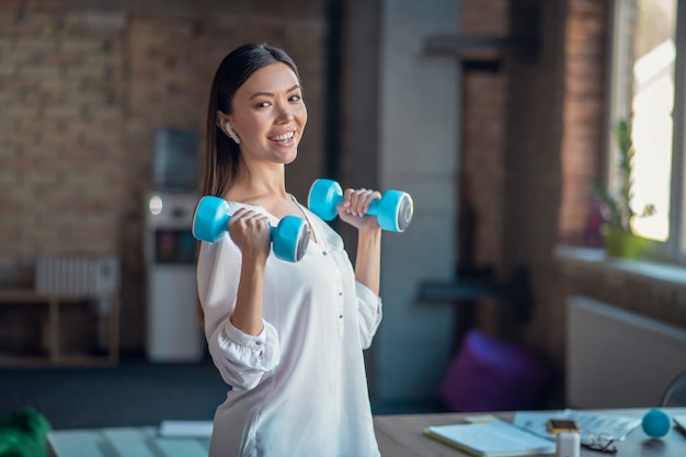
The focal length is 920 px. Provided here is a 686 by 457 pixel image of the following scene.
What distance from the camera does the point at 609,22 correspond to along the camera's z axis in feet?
16.6

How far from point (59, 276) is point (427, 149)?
3199 millimetres

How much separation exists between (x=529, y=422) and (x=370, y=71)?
3.37 metres

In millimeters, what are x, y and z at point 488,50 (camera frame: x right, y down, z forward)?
(866, -1059, 5488)

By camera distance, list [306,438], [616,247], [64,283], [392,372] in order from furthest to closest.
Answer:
[64,283] > [392,372] > [616,247] > [306,438]

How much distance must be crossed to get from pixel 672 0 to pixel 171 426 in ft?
10.1

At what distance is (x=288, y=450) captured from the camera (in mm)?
1712

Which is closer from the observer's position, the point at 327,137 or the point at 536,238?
the point at 536,238

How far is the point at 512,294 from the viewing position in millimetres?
5641

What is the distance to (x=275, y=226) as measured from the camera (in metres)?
1.73

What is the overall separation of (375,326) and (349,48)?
5.53 meters

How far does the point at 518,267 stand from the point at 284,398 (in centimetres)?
420

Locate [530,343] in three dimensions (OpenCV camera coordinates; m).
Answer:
(1.15, 0.70, 5.63)

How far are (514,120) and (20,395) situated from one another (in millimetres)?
3646

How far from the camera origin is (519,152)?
5.75 meters

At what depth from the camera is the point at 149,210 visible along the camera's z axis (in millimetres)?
6906

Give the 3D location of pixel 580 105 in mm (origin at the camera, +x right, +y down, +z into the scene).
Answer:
(1321, -683, 5121)

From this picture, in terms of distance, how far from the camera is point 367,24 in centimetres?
544

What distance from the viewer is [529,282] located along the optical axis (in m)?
5.63

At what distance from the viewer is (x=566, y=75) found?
5121 millimetres

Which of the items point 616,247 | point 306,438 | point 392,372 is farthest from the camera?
point 392,372

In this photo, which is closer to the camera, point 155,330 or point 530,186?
point 530,186

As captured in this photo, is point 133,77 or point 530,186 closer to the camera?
point 530,186
